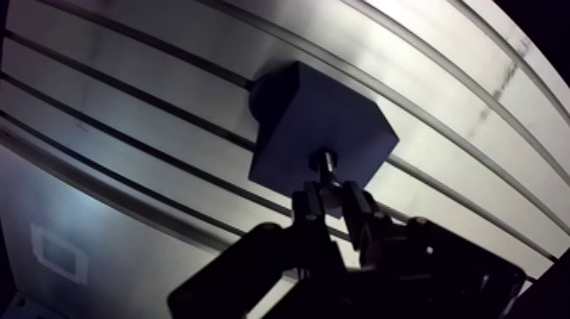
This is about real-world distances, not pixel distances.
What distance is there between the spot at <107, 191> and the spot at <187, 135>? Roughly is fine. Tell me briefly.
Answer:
Looks like 12 cm.
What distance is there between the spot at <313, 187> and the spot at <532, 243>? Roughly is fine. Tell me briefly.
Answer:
Looks like 40 cm.
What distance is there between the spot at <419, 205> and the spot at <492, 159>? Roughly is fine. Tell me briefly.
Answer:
Looks like 9 cm.
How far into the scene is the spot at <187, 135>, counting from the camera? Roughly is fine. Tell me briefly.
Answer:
Around 29 cm.
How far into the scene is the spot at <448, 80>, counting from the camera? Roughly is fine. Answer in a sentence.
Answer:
I'd estimate 24 cm.
